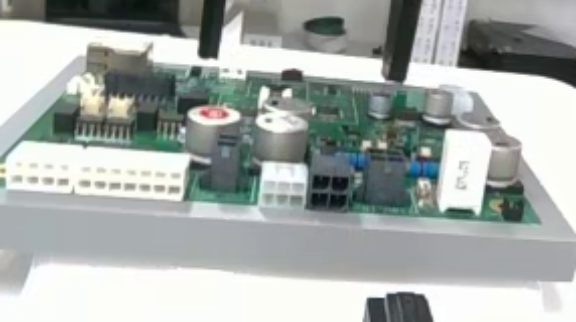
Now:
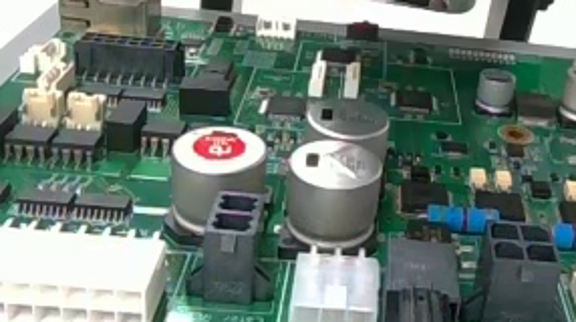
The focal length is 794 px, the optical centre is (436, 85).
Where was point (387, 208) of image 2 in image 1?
[310, 160]
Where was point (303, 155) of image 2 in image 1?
[262, 118]
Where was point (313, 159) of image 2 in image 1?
[269, 120]
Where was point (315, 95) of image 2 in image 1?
[258, 112]
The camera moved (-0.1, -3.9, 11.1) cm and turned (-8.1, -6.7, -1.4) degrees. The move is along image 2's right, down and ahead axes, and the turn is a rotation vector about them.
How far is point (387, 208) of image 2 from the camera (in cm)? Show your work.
Match in image 1: (310, 160)
Lens distortion: small
Without the rotation = (310, 160) rotated by (8.1, 6.7, 1.4) degrees = (404, 45)
Shift in y = 45 - 208 = -163 px
Pixels from centre = 45 - 85 = -40 px
Depth = (focal length * move down - pixels from centre * move ahead) / shift = (794 * (-3.9) - (-40) * 11.1) / (-163) = (-3096.6 - (-444)) / (-163) = -2652.6 / (-163) = 16.3 cm
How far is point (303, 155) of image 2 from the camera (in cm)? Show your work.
Match in image 1: (262, 118)
Lens distortion: small
Without the rotation = (262, 118) rotated by (8.1, 6.7, 1.4) degrees = (358, 3)
Shift in y = 3 - 155 = -152 px
Pixels from centre = 3 - 85 = -82 px
Depth = (focal length * move down - pixels from centre * move ahead) / shift = (794 * (-3.9) - (-82) * 11.1) / (-152) = (-3096.6 - (-910.2)) / (-152) = -2186.4 / (-152) = 14.4 cm
